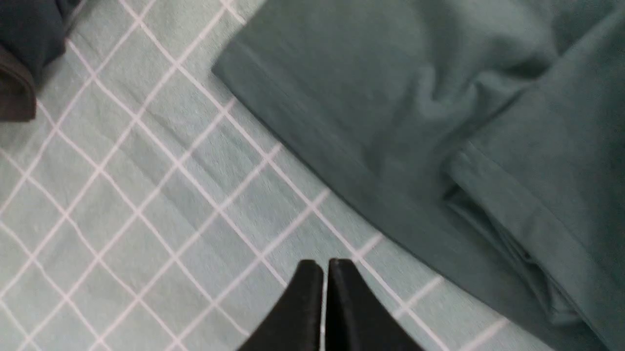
1. Work out how far the surface at (236, 314) is from the camera's viewpoint. [inches] A rough figure will do.
Approximately 11 inches.
2. What is the depth value of the surface at (584, 182) in inches? A rough figure will do.
Approximately 9 inches.
3. Any idea how far the surface at (584, 182) is from the surface at (570, 75) in inches? A rough figure will do.
Approximately 2 inches.
4. From the camera, how far is the surface at (602, 198) in inches? A rough figure will do.
Approximately 9 inches.
5. Distance from the surface at (316, 321) to the surface at (73, 138) in inches? A rough figure will do.
Approximately 11 inches.
